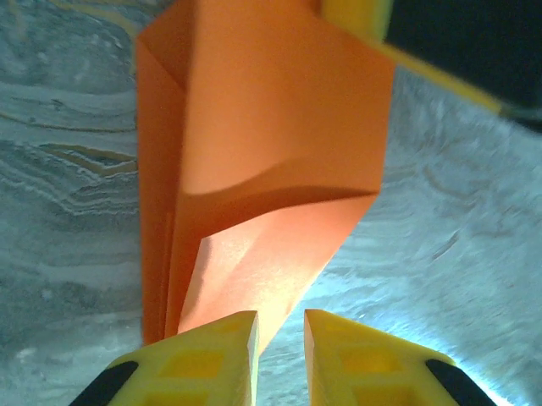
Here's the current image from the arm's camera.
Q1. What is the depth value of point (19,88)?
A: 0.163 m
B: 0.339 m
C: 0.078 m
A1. C

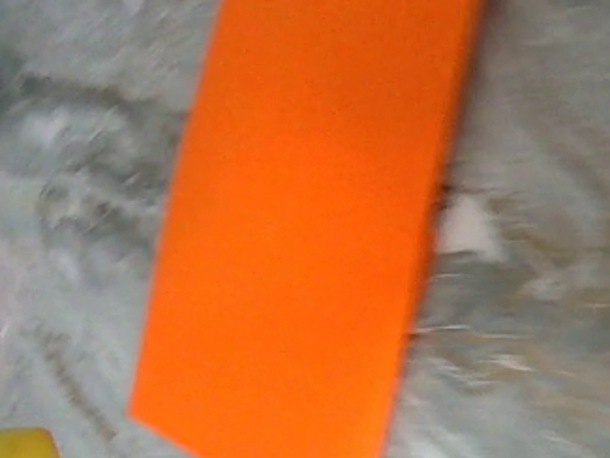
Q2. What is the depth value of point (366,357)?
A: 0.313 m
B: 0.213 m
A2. B

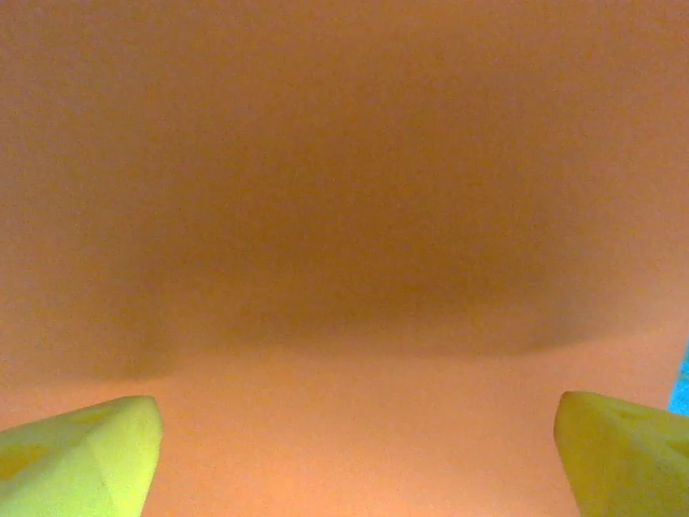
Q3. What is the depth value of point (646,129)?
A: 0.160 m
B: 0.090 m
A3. B

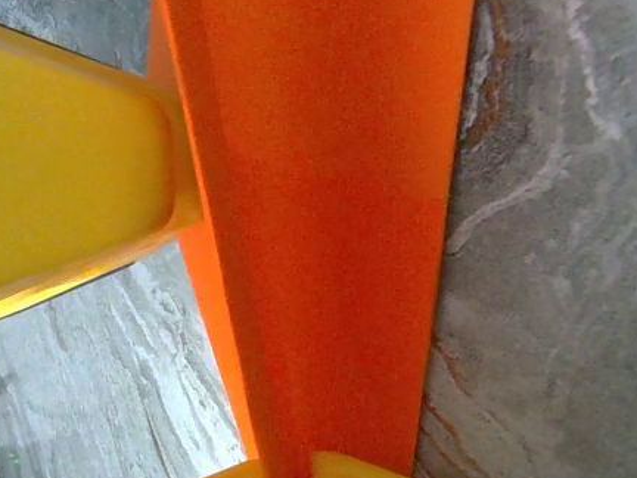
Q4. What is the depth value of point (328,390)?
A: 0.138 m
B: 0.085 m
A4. B

